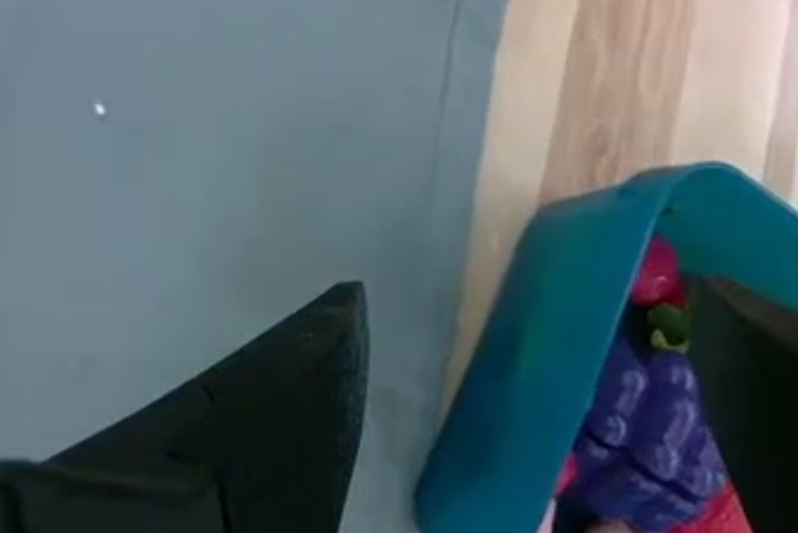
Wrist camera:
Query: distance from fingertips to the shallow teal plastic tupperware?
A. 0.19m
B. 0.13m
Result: B.
